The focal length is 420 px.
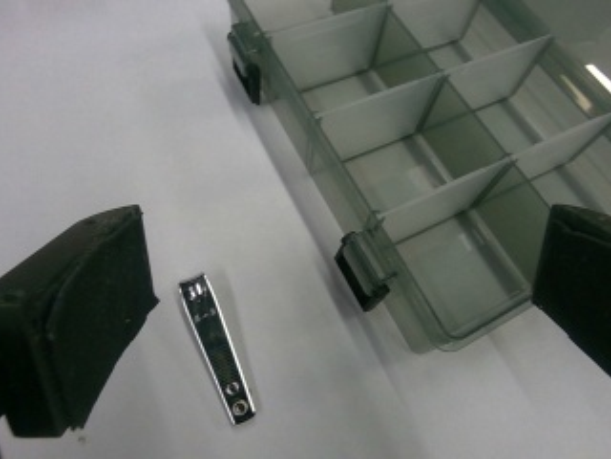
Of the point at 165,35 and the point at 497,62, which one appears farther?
the point at 165,35

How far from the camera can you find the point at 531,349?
172 millimetres

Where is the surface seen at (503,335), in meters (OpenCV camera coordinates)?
(0.084, 0.045, 0.173)

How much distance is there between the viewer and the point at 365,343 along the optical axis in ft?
0.55

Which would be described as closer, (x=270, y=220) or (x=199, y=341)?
(x=199, y=341)

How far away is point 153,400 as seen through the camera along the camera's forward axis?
0.507ft

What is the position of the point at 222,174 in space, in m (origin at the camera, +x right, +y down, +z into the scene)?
(-0.039, -0.026, 0.198)

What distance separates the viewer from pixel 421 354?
0.17 m

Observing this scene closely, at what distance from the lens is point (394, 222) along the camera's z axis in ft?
0.52

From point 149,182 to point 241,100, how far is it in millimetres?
65

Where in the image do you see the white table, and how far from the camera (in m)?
(52,115), 0.207 m

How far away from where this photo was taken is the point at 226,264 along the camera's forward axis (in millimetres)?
179

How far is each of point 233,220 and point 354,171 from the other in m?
0.06

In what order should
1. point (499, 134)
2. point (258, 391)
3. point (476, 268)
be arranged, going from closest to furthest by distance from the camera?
1. point (258, 391)
2. point (476, 268)
3. point (499, 134)

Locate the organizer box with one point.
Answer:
(442, 173)

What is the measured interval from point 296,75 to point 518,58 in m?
0.11

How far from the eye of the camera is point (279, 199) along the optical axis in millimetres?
194

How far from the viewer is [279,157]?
0.668ft

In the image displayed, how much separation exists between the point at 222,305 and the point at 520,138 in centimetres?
17.3
